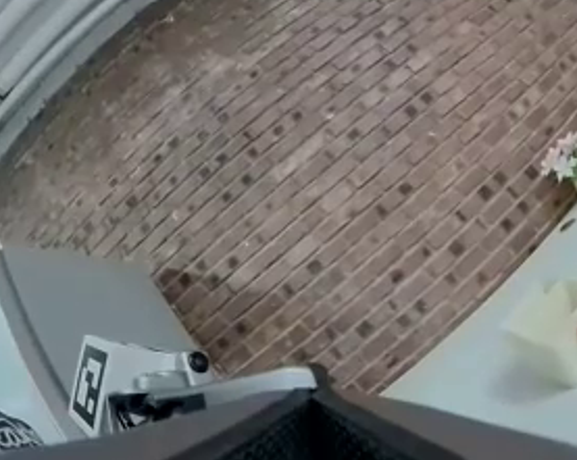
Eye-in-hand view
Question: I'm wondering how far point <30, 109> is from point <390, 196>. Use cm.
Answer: about 164.6 cm

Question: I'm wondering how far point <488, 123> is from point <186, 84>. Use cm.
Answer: about 105.8 cm

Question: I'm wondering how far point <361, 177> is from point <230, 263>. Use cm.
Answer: about 47.5 cm

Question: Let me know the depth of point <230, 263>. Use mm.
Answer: about 957 mm

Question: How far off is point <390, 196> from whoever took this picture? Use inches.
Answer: about 35.3 in

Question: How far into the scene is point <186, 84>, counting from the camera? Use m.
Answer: about 1.089 m

